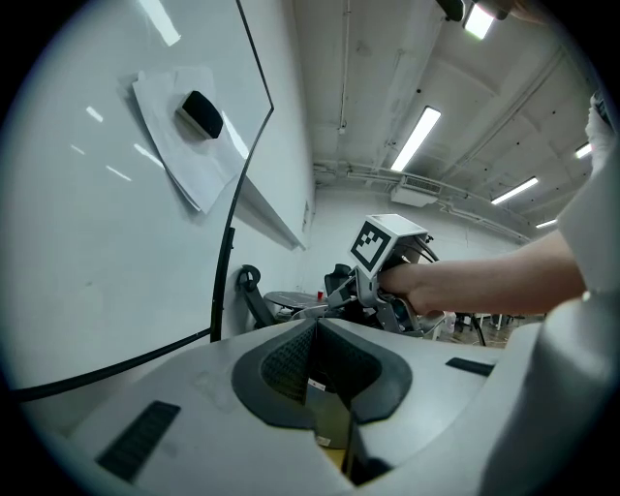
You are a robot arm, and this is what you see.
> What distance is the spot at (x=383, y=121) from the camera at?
158.5 cm
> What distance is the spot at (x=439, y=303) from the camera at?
13.5 cm
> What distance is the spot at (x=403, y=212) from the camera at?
316.0 cm
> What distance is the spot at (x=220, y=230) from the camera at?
37.4 cm
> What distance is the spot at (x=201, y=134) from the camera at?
22.3 cm
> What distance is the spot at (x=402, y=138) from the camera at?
176.4 cm
